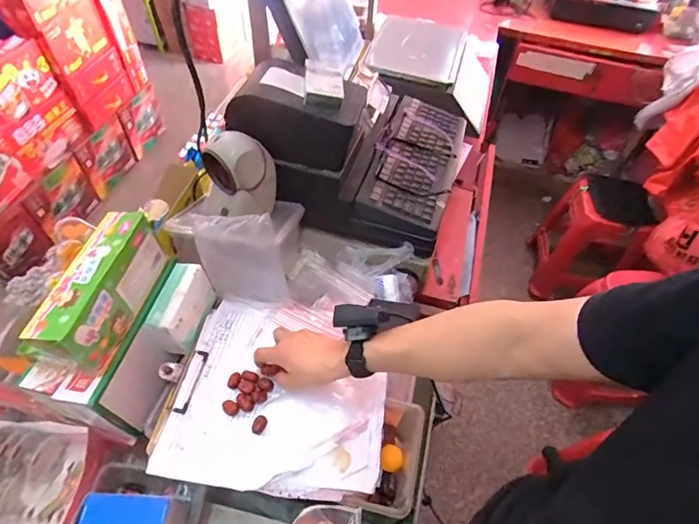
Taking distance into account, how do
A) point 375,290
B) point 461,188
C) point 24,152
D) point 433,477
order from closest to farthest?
point 375,290 → point 461,188 → point 433,477 → point 24,152

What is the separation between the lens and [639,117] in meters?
1.832

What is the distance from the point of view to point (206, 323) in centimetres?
70.1

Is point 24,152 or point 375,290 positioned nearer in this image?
point 375,290

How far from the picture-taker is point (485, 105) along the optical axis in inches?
59.02

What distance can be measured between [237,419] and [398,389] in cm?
26.7

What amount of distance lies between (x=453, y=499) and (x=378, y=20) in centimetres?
156.2

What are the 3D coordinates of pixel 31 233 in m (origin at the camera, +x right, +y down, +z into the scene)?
(-1.257, -0.113, 1.734)

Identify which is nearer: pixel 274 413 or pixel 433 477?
pixel 274 413

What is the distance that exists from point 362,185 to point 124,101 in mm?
1829

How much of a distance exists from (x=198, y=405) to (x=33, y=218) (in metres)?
1.562

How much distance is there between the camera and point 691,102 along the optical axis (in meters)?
1.461

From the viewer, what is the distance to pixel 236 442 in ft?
1.940

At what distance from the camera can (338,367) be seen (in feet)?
1.793

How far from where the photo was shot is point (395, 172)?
0.811 metres

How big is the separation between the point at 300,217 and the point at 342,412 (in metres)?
0.362

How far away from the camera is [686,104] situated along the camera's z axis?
1491 millimetres

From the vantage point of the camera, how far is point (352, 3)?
52.90 inches

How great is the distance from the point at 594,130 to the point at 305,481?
6.865 feet

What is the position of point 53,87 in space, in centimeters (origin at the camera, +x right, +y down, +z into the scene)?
(-117.7, -69.4, 173.7)

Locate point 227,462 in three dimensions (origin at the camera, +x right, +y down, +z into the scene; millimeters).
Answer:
(-163, 270, 576)

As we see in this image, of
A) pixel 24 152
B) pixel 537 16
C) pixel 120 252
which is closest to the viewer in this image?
pixel 120 252
